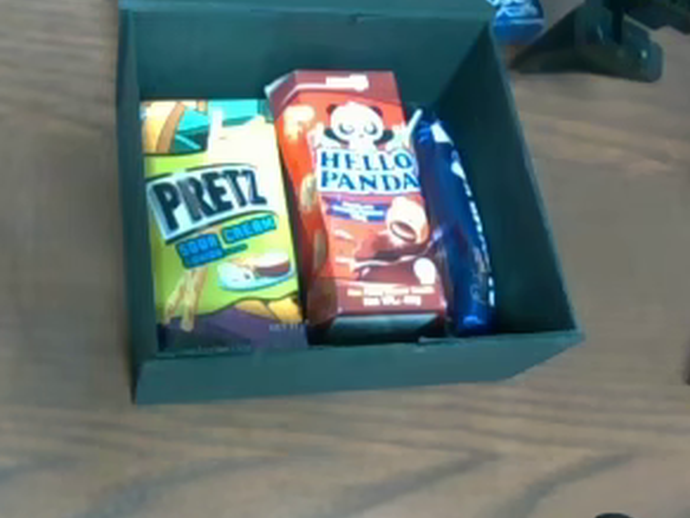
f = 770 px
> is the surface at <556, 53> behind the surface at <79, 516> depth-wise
Yep.
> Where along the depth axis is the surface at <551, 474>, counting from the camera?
42.2 centimeters.
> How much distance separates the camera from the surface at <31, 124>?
41.2 centimeters.
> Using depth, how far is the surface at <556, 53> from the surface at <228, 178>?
19.1 centimeters.
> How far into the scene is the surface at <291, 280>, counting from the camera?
38.2 centimeters.
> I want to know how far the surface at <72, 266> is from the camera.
38.7 centimeters.
